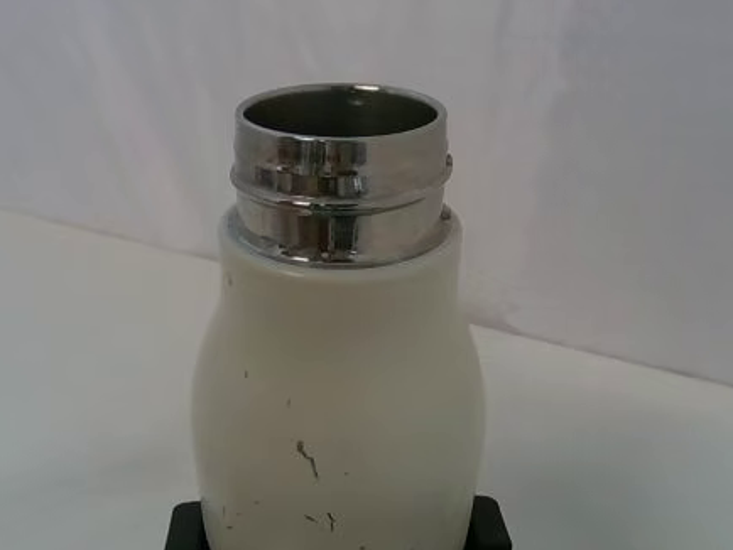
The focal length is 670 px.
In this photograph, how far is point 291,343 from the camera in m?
0.119

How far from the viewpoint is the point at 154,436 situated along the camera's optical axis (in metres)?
0.367

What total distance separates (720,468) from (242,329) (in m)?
0.323

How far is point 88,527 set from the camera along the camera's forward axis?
309mm

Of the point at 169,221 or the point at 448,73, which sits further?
the point at 169,221

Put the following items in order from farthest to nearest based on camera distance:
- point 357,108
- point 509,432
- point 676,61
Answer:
1. point 509,432
2. point 676,61
3. point 357,108

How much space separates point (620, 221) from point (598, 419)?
0.372 ft

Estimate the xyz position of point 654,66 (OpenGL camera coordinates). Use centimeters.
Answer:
(14.3, 10.4, -34.8)

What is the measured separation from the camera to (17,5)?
49.3 cm

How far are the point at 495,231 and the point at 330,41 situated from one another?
0.155 meters

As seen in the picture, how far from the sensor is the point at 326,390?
4.76 inches

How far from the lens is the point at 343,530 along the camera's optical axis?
0.131 m

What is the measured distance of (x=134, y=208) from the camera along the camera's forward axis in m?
0.552

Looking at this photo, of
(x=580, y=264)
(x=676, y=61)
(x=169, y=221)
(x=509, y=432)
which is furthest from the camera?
(x=169, y=221)

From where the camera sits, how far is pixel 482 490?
13.28 inches

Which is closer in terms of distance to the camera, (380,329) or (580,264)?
(380,329)

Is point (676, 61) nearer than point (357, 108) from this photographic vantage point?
No

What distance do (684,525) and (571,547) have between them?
2.28 inches

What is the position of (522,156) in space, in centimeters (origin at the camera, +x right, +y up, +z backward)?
(8.9, 6.8, -39.6)

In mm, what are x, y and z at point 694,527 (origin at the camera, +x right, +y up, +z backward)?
(155, -120, -320)

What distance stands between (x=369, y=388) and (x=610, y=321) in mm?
339

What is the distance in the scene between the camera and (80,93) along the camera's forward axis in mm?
511

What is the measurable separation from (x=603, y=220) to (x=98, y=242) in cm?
42.2
